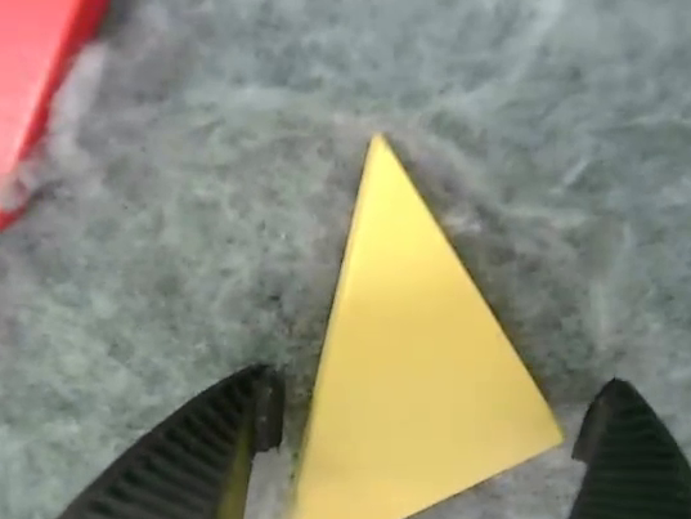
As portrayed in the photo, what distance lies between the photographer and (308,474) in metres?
0.114

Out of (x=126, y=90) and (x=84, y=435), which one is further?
(x=84, y=435)

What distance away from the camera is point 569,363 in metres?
0.116

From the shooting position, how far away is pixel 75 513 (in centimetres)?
8.0

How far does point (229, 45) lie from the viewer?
92mm

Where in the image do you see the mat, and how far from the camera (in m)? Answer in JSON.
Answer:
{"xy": [456, 59], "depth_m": 0.093}

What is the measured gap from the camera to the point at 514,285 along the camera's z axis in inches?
4.28

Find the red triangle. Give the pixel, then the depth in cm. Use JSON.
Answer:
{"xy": [5, 59], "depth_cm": 8.5}

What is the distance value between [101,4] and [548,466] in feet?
0.401

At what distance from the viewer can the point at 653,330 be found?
113 millimetres

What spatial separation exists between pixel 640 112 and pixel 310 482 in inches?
3.53

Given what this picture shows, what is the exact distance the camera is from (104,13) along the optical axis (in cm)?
9.0

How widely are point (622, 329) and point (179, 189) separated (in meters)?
0.087

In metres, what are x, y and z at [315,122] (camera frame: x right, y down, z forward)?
(-0.005, -0.022, 0.096)

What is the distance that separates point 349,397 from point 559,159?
5.6 cm

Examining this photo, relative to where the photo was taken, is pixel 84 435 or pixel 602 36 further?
pixel 84 435

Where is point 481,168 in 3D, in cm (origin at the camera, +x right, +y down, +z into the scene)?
(2.3, -1.6, 10.0)

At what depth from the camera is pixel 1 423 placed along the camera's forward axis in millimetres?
118

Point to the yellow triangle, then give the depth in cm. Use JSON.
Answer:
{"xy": [418, 356], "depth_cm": 10.6}
